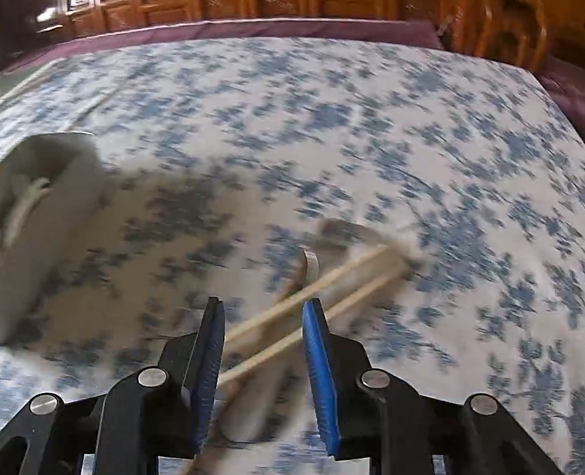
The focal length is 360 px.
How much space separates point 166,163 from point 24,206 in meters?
0.151

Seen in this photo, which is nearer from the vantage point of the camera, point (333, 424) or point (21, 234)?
point (333, 424)

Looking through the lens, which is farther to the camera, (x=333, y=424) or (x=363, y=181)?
(x=363, y=181)

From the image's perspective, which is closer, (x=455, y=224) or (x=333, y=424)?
(x=333, y=424)

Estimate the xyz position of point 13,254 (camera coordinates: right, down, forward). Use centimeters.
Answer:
(-20.1, 1.5, 20.4)

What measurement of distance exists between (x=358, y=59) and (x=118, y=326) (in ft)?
1.617

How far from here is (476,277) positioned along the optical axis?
0.239 m

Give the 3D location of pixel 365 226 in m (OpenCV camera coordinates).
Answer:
(0.057, -0.008, 0.275)

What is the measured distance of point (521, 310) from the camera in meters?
0.218

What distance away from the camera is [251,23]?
1.029 metres

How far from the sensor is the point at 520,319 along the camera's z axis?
212 millimetres

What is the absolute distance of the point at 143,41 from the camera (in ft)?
3.348

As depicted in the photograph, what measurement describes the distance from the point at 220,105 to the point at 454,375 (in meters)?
0.383

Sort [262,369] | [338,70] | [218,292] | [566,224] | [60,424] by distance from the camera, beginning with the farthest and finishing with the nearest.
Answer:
[338,70] > [566,224] > [218,292] > [262,369] > [60,424]

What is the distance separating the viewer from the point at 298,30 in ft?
3.103

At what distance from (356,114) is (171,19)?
1186 mm

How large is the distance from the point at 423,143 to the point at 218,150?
211 mm

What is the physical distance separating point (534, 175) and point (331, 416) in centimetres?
35.7

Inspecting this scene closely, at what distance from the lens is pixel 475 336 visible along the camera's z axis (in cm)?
20.8

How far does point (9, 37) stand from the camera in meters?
1.253

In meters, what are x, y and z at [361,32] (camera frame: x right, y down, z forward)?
(0.211, -0.594, 0.919)

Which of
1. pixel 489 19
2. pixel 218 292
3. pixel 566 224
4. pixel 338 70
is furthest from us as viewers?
pixel 489 19

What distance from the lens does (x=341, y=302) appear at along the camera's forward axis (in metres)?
0.232
